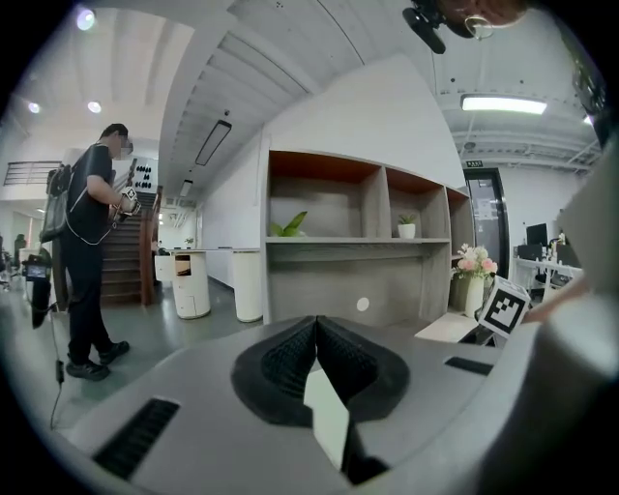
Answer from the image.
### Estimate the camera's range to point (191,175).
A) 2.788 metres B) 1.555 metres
A

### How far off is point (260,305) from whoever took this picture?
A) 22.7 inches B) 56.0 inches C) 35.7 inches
B

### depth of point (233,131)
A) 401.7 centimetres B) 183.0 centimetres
B

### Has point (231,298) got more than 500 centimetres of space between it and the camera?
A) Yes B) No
B

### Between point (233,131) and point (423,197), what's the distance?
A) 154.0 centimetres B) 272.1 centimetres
B

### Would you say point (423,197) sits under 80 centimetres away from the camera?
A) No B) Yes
B

